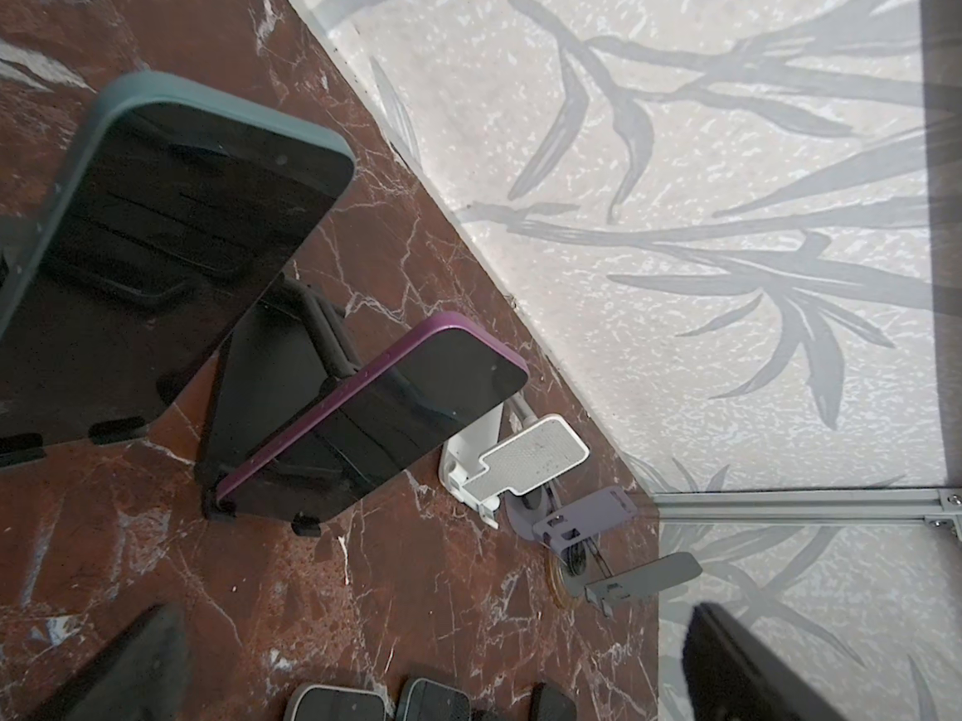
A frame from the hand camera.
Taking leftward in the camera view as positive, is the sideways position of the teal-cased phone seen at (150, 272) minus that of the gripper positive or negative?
positive
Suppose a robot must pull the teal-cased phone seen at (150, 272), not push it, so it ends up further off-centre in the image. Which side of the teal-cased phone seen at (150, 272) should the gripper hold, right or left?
left
